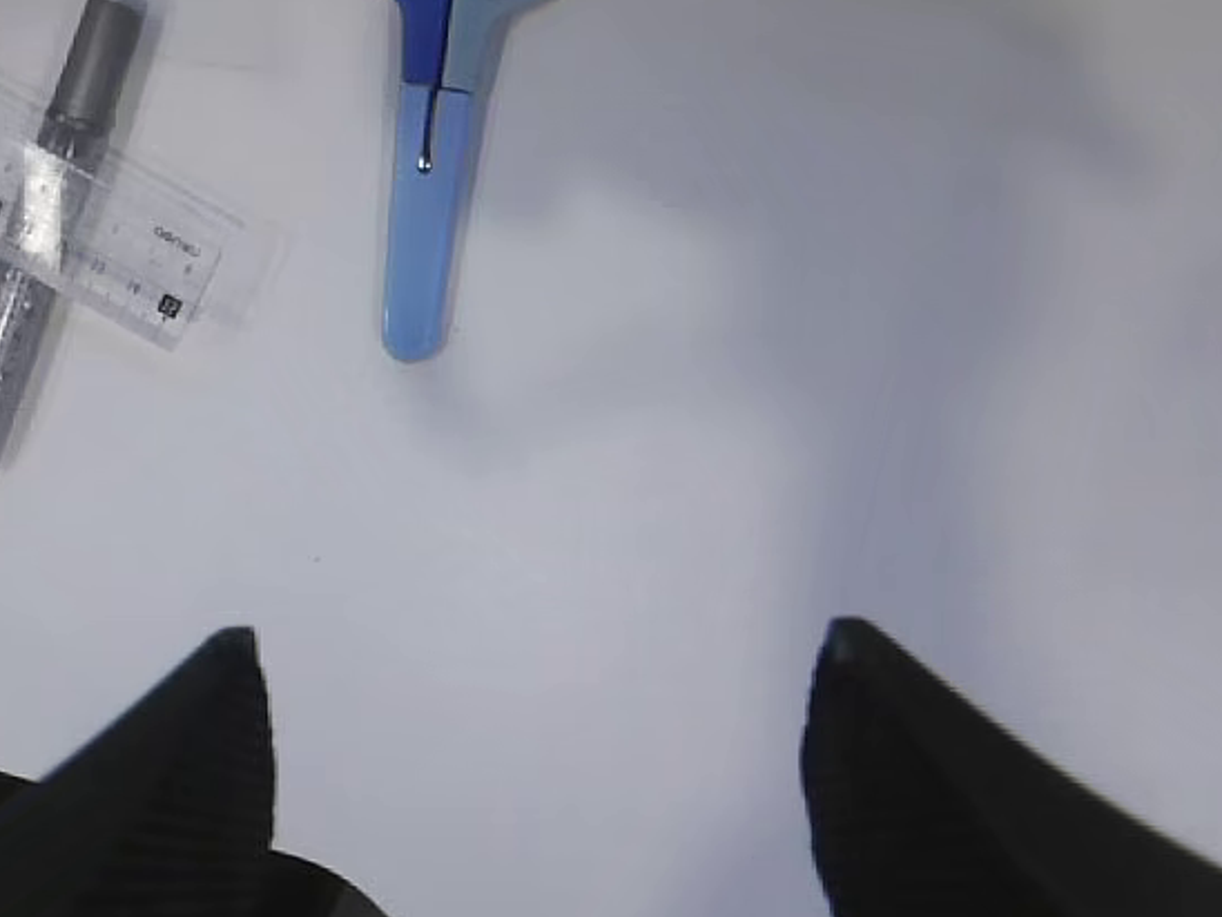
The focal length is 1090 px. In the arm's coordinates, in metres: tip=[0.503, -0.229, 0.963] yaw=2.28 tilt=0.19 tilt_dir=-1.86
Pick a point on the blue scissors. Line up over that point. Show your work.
Blue scissors: pixel (440, 88)
Spot straight below the gripper: (587, 349)
Offset right in the picture ≈ -0.038 m
Offset up in the picture ≈ 0.065 m
Picture right, in the arm's axes = (cos(yaw), sin(yaw)) = (cos(2.28), sin(2.28)) = (-0.651, 0.759)
Picture up, in the arm's axes = (-sin(yaw), cos(yaw)) = (-0.759, -0.651)
Move = offset right * picture right + offset up * picture up = -0.038 * (-0.651, 0.759) + 0.065 * (-0.759, -0.651) = (-0.025, -0.071) m
Goal = tip + move = (0.503, -0.229) + (-0.025, -0.071) = (0.478, -0.300) m
Distance to move = sqrt((-0.025)^2 + (-0.071)^2) = 0.075 m
Lined up to begin with (within 0.02 m)? 0.075 >= 0.02, so no
